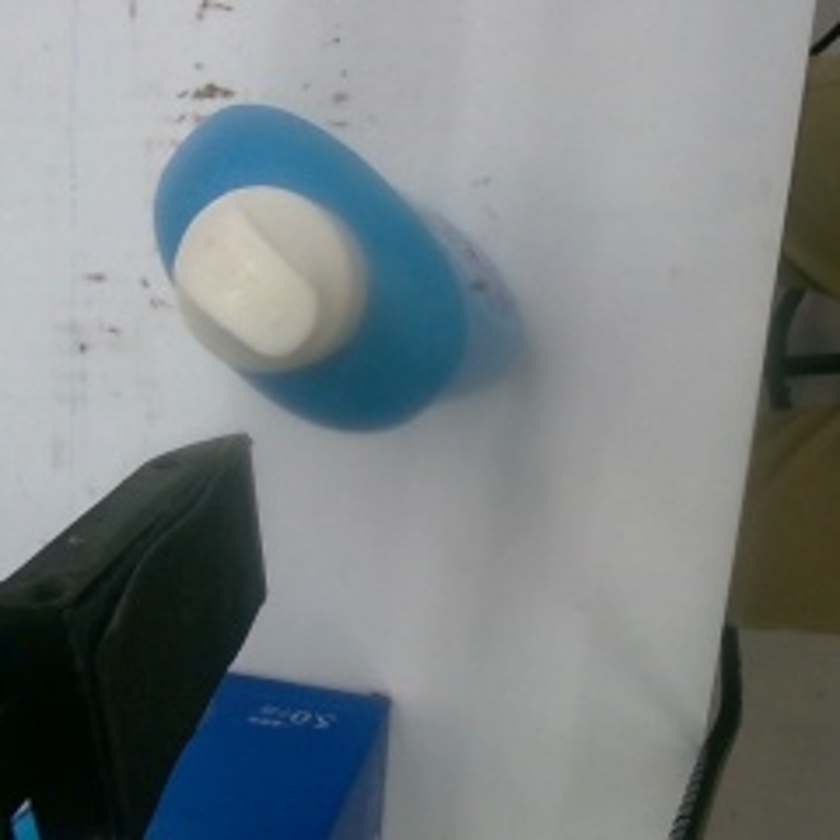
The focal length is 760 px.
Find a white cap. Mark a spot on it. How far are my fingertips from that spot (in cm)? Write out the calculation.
Where the fingertips would meet: pixel (559, 471), depth ≈ 11.4 cm
White cap: pixel (267, 264), depth ≈ 12.5 cm
Forward = object depth − fingertip depth = 12.5 − 11.4 = 1.1 cm
Right of the fingertips ≈ -4.7 cm
Down from the fingertips ≈ -3.3 cm
Total distance = √(forward² + right² + down²) = √(1.1² + (-4.7)² + (-3.3)²) = 5.8 cm
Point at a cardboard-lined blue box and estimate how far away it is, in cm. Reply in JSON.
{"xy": [278, 771], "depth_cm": 28.4}
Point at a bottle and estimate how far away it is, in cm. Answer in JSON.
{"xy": [348, 302], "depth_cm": 13.1}
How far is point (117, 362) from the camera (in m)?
0.337
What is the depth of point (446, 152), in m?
0.313
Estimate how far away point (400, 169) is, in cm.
31.6
